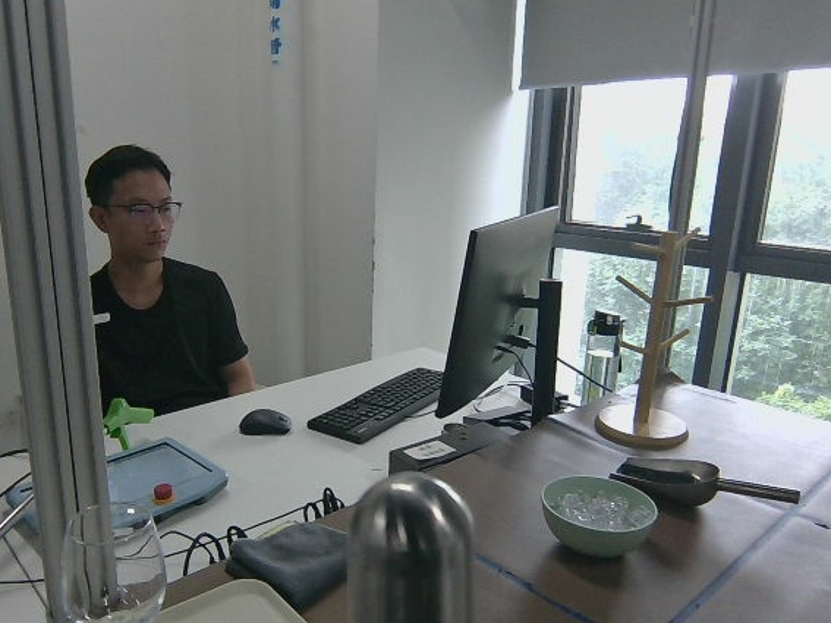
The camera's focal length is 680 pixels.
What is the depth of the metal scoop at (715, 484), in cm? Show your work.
Real size ≈ 25.3 cm
Edge pixels: (610, 475), (800, 492)
Size in the image = √((800 − 610)² + (492 − 475)²) = 191 px
Distance from the camera = focal length × real size ÷ size in the image = 680 × 25.3 ÷ 191 = 90.1 cm
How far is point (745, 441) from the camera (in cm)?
112.8
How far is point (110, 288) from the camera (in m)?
1.669
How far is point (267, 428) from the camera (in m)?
1.403
